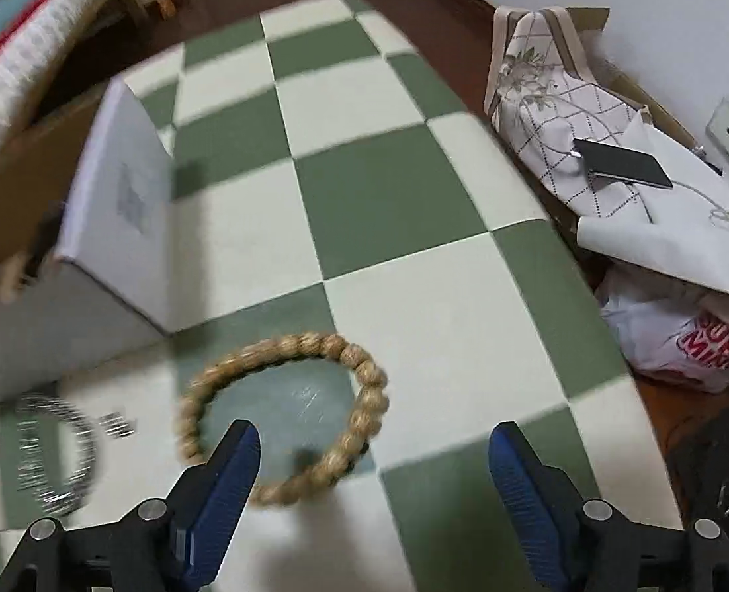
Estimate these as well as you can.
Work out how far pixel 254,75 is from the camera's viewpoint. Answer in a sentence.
The range from the camera to pixel 254,75 is 25.6 centimetres.
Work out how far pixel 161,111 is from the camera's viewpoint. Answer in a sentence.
The range from the camera to pixel 161,111 is 25.7 centimetres.
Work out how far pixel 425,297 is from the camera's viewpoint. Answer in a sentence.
The range from the camera to pixel 425,297 is 16.2 centimetres.
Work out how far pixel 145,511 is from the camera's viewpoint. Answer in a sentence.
The range from the camera to pixel 145,511 is 6.5 centimetres.
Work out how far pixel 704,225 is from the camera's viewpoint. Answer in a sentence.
The range from the camera to pixel 704,225 is 37.9 centimetres.
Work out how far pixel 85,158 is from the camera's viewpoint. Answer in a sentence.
The range from the camera to pixel 85,158 is 12.9 centimetres.
